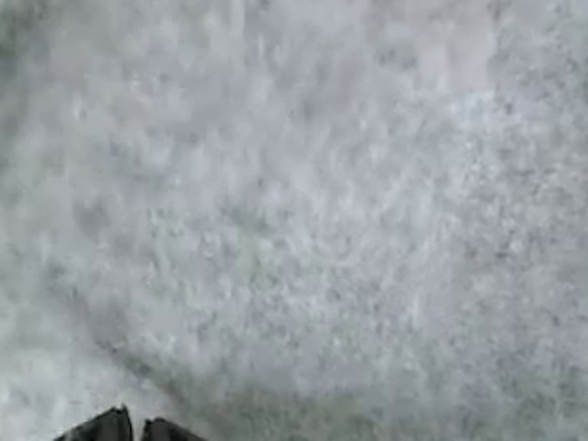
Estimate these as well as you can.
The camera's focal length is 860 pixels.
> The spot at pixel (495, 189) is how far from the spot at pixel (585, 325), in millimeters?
26 mm
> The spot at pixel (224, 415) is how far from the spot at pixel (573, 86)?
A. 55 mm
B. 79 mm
B
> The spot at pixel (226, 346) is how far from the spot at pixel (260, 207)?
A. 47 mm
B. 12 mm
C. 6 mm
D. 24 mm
D
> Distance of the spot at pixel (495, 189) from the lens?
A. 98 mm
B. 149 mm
B
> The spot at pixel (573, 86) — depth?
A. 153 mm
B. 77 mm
A
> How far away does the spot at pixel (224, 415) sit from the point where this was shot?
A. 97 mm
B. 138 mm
B
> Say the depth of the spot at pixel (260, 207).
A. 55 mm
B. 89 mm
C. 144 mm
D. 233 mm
C
